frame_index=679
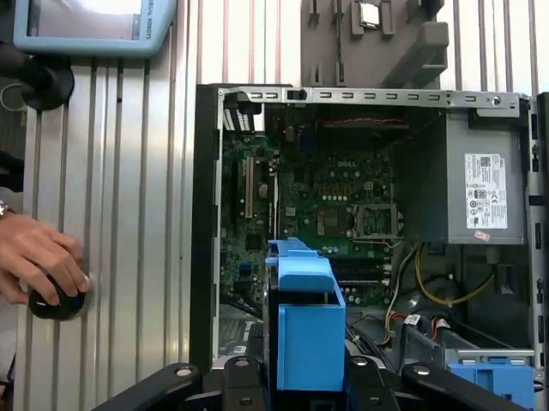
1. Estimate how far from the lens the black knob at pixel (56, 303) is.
about 43.7 centimetres
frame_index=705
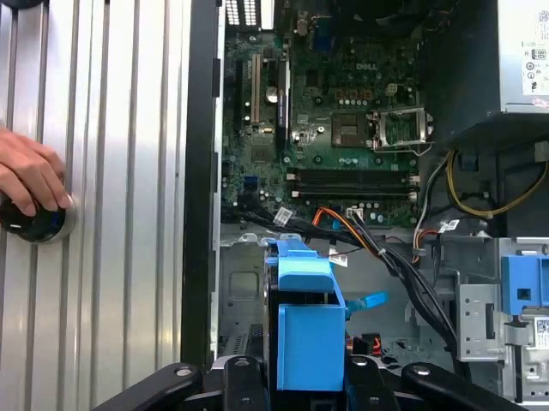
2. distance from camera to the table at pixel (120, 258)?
about 42.8 centimetres
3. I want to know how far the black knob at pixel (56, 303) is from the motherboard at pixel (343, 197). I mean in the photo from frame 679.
about 40.8 centimetres
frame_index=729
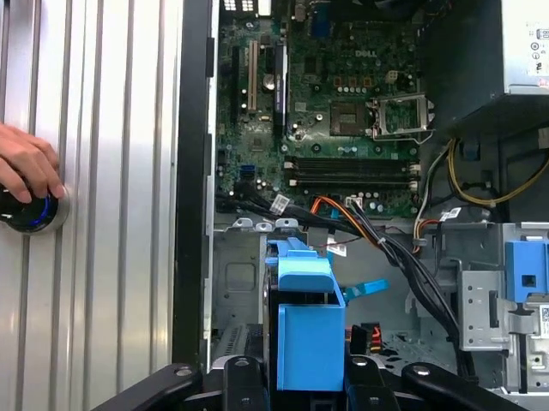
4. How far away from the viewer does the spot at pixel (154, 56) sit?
about 43.6 centimetres
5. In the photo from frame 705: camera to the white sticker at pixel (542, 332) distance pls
about 26.9 centimetres
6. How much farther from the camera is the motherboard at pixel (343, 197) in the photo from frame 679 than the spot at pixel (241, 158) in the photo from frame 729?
7.3 centimetres
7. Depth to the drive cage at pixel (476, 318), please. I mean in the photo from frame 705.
about 26.8 centimetres
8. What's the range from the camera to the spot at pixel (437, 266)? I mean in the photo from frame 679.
about 49.5 centimetres
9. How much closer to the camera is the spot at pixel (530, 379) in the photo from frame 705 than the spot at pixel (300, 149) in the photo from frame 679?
22.2 centimetres
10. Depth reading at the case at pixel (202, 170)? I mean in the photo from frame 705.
about 25.9 centimetres
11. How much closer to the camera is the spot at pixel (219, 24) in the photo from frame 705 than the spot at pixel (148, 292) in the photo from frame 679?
22.3 centimetres
